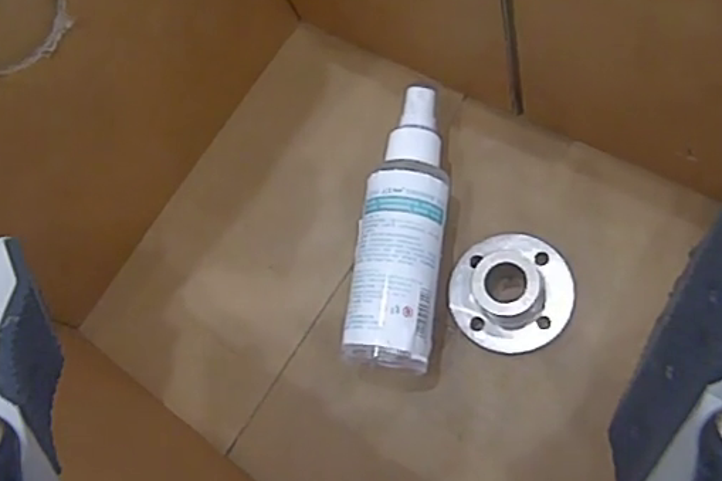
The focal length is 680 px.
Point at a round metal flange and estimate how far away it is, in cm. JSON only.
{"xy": [511, 292], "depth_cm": 31.6}
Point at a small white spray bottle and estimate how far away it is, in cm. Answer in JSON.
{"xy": [402, 247], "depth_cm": 30.3}
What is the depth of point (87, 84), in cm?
30.0
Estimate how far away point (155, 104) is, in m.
0.34
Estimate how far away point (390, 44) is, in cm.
35.7
